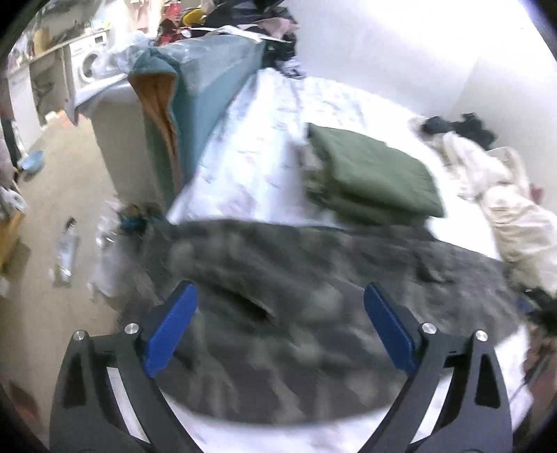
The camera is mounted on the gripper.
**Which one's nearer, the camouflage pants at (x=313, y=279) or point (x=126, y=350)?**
point (x=126, y=350)

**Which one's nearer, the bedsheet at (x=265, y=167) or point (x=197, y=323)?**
point (x=197, y=323)

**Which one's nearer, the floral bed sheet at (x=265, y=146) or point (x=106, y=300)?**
the floral bed sheet at (x=265, y=146)

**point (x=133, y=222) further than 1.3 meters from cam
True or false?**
false

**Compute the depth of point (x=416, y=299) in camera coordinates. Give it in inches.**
about 12 inches

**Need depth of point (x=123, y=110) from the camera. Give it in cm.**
about 36 centimeters

